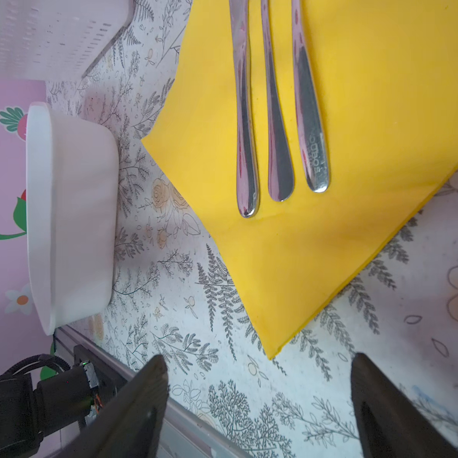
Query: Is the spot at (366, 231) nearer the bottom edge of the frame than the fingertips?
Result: No.
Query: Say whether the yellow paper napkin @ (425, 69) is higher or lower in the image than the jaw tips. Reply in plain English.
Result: The yellow paper napkin @ (425, 69) is higher in the image.
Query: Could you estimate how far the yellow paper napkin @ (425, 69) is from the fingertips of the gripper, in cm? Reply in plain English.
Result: Distance from the fingertips to the yellow paper napkin: 12.2 centimetres.
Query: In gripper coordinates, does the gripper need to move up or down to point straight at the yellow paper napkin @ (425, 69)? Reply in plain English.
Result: You'd move up.
